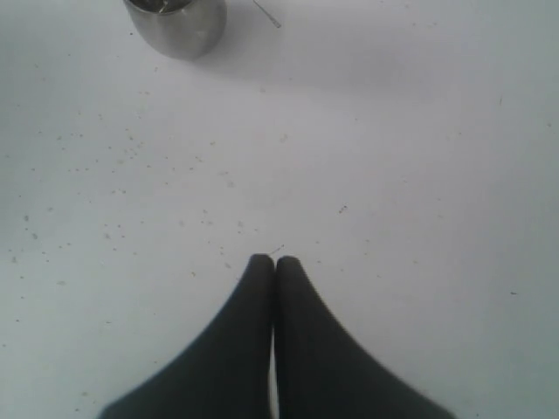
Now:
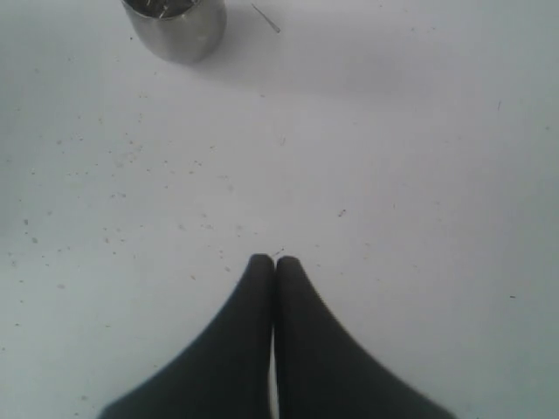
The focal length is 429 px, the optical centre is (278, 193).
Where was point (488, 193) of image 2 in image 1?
[490, 190]
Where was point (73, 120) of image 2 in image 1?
[73, 115]
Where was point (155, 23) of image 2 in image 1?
[155, 17]
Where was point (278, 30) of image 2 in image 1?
[278, 26]
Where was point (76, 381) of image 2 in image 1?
[76, 377]
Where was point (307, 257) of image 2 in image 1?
[308, 255]
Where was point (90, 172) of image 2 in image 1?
[90, 168]
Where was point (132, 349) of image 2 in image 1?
[132, 345]
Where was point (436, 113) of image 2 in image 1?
[437, 110]
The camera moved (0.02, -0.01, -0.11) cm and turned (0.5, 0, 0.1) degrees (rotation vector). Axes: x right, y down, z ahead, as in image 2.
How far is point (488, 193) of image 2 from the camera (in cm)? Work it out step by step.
Match in image 1: (490, 190)
Lens distortion: small
Without the rotation = (490, 190) rotated by (-0.5, 0, -0.1) degrees = (490, 193)
Shift in x = 490 - 488 = 2 px, too small to triangulate
Depth ≈ 36.3 cm
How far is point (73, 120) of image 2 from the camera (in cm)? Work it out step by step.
Match in image 1: (73, 115)
Lens distortion: small
Without the rotation = (73, 115) rotated by (-0.5, 0, -0.1) degrees = (73, 119)
Shift in y = 119 - 120 = -1 px, too small to triangulate
Depth ≈ 39.9 cm
